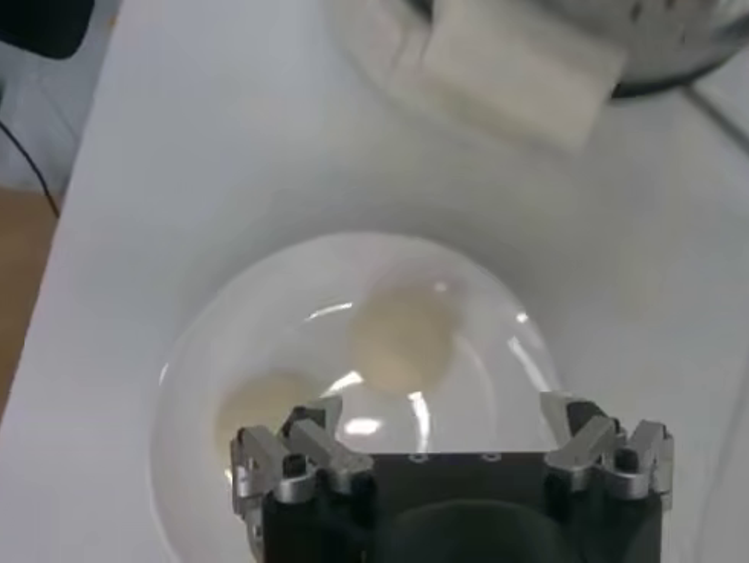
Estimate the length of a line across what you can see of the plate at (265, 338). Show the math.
Actual size ≈ 29.5 cm
Edges: (152, 448), (521, 309)
Size in pixels = √((521 - 152)² + (448 - 309)²) = 394 px
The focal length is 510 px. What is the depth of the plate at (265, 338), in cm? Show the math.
Depth = focal length · actual size / size in pixels = 510 · 29.5 / 394 = 38.2 cm
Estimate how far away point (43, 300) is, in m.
0.35
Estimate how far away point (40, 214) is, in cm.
98.7
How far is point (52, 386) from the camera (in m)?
0.35
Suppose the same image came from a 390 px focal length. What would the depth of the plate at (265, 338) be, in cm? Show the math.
Depth = focal length · actual size / size in pixels = 390 · 29.5 / 394 = 29.2 cm
